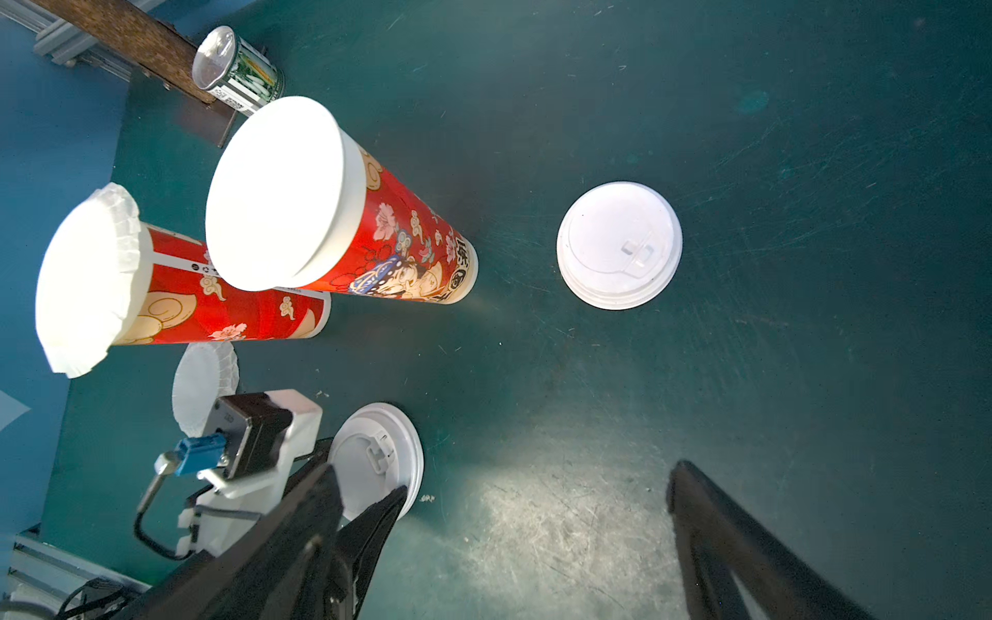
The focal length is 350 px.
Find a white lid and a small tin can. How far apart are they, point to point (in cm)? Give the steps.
White lid: pixel (621, 231), depth ~ 25.5 cm
Small tin can: pixel (235, 74), depth ~ 40.5 cm
Gap across the image ~ 44.2 cm
Depth gap = 40.5 - 25.5 = 15.0 cm
Straight-line distance = sqrt(gap across the image**2 + depth gap**2) = sqrt(44.2**2 + 15.0**2) = 46.7 cm
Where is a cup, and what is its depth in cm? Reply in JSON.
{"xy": [315, 220], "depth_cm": 15.2}
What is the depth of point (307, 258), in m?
0.15
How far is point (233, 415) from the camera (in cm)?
19.5
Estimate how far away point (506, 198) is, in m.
0.31
